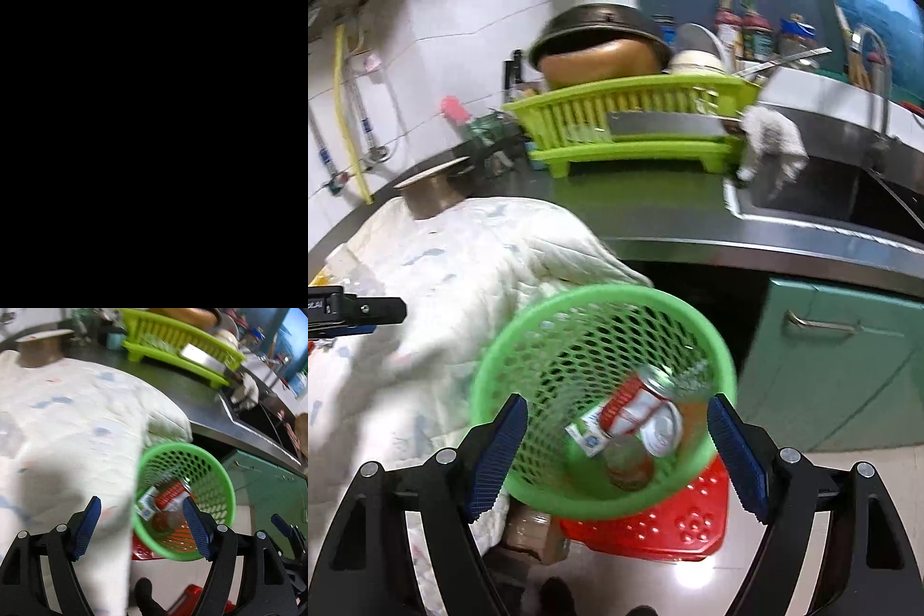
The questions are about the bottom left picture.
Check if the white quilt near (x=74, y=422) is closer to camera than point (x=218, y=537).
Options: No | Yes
No
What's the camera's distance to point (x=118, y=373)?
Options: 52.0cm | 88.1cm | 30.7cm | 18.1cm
30.7cm
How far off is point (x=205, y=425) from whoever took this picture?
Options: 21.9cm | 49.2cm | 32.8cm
32.8cm
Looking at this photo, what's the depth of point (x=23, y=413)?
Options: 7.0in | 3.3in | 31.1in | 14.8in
7.0in
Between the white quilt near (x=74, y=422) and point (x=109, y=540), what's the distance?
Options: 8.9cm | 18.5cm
18.5cm
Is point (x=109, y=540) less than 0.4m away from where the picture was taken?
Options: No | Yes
Yes
